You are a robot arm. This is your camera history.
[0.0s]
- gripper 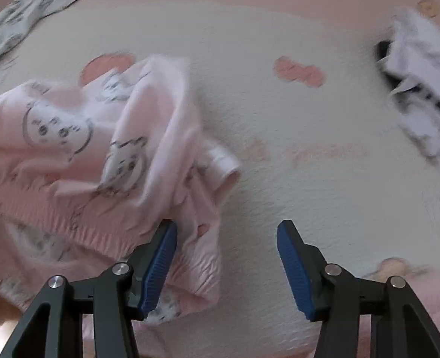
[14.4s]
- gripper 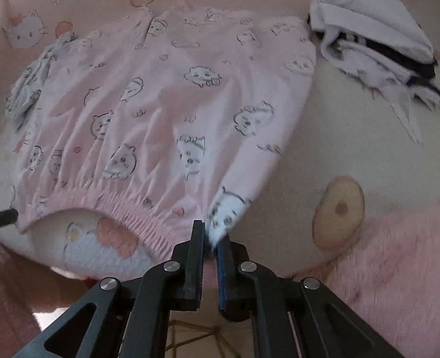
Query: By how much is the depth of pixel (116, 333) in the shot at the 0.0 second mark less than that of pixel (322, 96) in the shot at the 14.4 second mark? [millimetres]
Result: 196
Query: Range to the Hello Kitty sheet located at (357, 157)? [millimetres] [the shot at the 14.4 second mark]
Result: 210
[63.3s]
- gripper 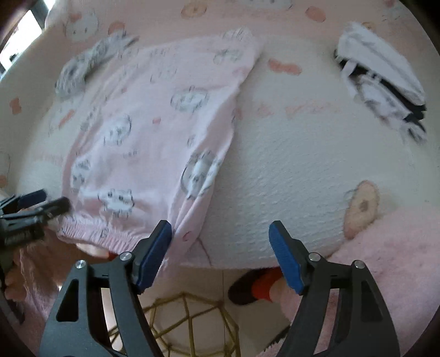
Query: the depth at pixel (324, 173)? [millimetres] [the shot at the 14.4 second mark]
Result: 212
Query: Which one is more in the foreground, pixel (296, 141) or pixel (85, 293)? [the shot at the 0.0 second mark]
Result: pixel (85, 293)
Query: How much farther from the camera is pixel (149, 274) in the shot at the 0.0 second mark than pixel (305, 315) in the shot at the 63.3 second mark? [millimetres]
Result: 29
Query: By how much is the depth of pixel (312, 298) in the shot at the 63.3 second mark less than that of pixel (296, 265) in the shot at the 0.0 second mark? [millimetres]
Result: 35
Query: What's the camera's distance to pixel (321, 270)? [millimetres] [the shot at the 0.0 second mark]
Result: 71
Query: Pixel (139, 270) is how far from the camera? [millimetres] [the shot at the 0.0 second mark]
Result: 71
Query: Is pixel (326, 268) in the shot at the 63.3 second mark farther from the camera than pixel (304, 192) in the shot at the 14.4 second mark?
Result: No.
